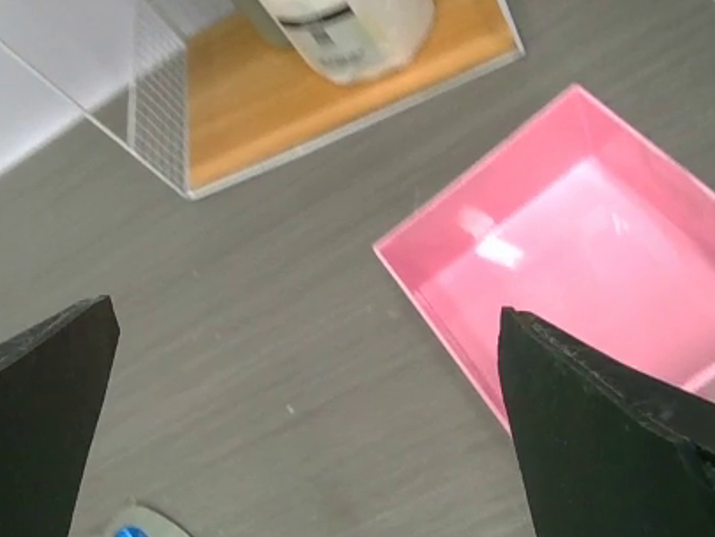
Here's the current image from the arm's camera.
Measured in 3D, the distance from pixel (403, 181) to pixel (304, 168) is 9.0 cm.
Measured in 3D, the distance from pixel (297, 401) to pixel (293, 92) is 25.9 cm.
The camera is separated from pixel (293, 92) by 57.3 cm.
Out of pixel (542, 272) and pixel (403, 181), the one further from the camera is pixel (403, 181).
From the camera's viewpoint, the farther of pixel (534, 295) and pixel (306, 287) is pixel (306, 287).
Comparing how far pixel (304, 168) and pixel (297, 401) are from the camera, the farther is pixel (304, 168).
